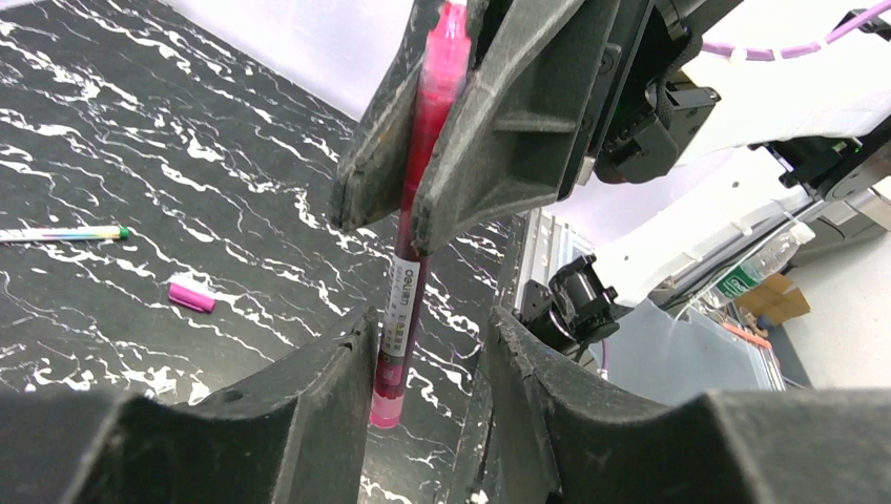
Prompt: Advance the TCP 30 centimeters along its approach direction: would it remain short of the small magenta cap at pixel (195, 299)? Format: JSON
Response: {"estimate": false}

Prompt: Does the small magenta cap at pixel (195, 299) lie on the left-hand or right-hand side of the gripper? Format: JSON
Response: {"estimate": "left"}

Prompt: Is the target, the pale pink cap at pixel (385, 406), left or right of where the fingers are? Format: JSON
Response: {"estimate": "left"}

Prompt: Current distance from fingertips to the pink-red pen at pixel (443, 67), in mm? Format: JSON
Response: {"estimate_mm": 79}

